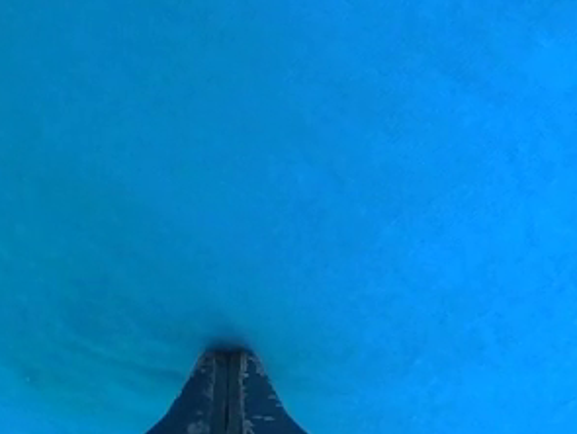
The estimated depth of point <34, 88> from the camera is 0.121 meters.
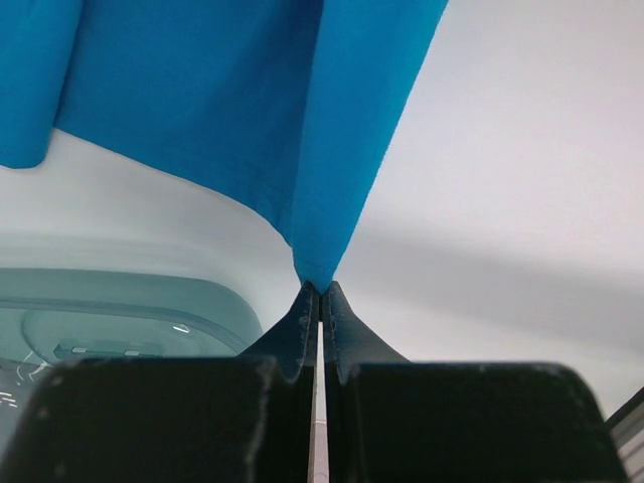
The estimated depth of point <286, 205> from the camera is 0.281 meters.
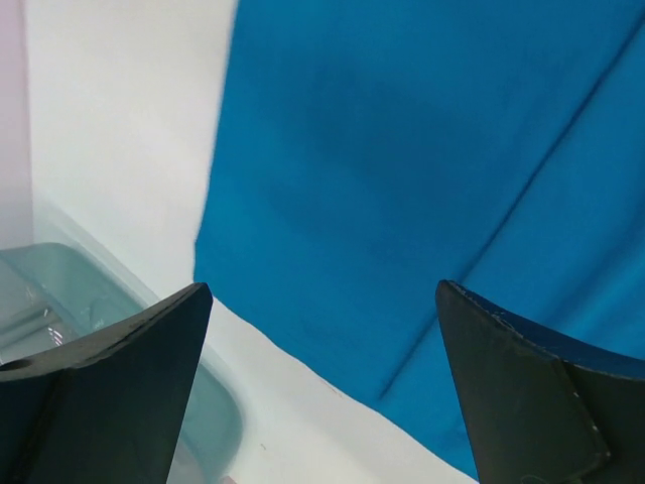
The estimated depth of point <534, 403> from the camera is 0.082 meters.
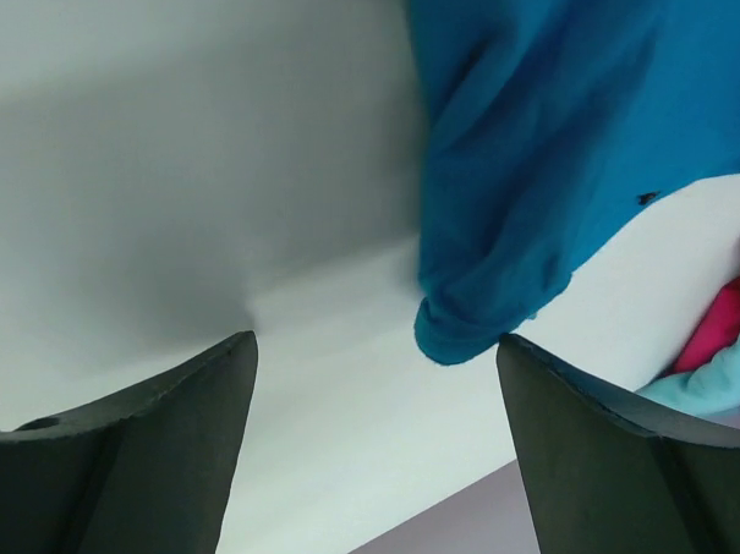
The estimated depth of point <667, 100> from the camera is 0.153 meters.
